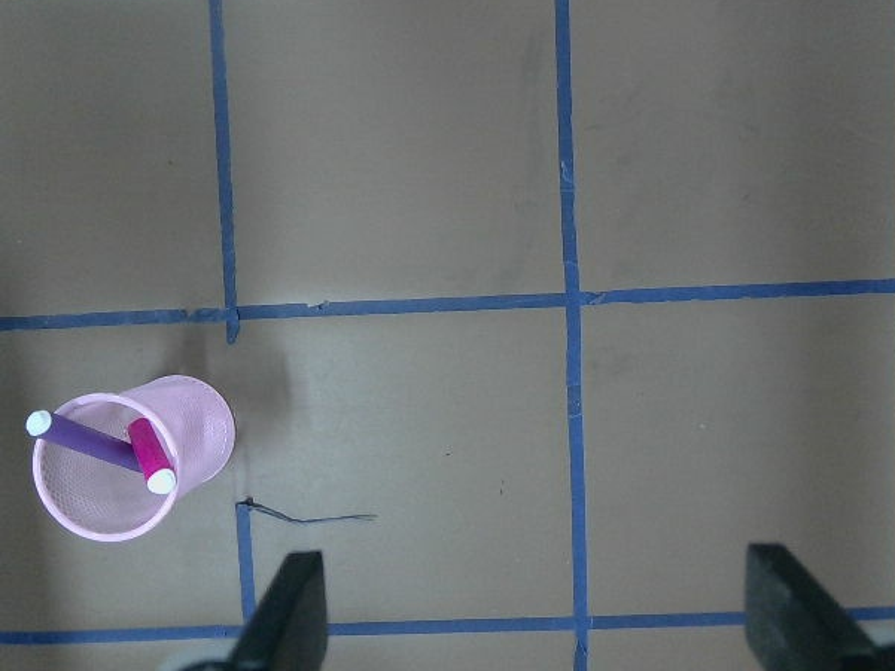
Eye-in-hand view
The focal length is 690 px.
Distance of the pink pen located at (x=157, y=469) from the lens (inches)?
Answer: 15.6
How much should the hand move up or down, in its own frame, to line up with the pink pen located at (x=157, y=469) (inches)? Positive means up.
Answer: -2.3
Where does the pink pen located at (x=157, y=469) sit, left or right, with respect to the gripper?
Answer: left
